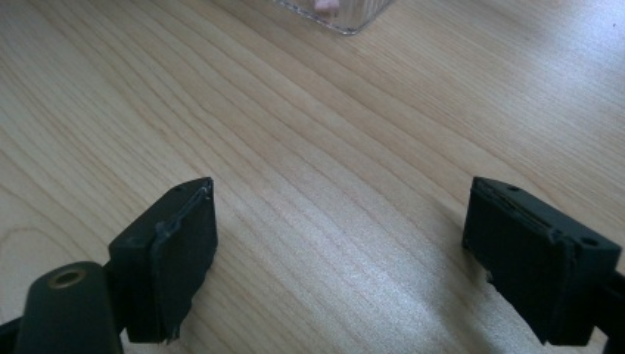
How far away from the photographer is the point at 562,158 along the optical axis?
0.117 meters

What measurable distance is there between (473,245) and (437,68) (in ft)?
0.267

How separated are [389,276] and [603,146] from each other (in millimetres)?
98

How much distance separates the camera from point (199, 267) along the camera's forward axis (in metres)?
0.077

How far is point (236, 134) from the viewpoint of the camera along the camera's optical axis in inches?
4.86

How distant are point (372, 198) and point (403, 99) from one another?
0.047 meters

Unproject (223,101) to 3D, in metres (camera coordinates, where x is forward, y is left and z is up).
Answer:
(0.132, 0.036, 0.031)

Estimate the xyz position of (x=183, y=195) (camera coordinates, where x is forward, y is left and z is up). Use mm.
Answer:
(76, 31, -4)

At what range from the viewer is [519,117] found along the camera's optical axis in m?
0.126

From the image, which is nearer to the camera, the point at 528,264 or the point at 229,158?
the point at 528,264

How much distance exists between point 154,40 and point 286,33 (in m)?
0.063

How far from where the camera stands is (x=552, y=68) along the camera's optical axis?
5.46 inches

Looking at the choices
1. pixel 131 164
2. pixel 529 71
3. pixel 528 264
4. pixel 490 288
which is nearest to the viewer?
pixel 528 264

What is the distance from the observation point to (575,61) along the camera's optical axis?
141 mm

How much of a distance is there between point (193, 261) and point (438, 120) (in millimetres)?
102

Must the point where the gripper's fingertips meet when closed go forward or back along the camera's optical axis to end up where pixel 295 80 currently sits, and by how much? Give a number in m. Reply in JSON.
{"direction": "forward", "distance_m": 0.024}

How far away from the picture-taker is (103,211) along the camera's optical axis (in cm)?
10.9

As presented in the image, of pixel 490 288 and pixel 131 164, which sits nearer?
pixel 490 288

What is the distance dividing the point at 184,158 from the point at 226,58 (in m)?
0.053

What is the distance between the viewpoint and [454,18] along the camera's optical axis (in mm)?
155

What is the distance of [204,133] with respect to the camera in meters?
0.124

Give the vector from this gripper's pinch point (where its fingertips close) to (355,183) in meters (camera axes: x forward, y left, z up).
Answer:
(0.001, -0.007, 0.004)

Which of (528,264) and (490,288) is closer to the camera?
(528,264)

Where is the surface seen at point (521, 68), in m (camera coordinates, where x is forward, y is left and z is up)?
(0.139, -0.091, 0.047)

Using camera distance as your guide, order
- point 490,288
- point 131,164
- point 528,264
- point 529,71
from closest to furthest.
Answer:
point 528,264 < point 490,288 < point 131,164 < point 529,71

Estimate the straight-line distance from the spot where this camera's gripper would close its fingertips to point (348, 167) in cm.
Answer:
1.1

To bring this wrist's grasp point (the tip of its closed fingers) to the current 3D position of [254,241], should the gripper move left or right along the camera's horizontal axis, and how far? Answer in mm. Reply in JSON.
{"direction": "left", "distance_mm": 27}
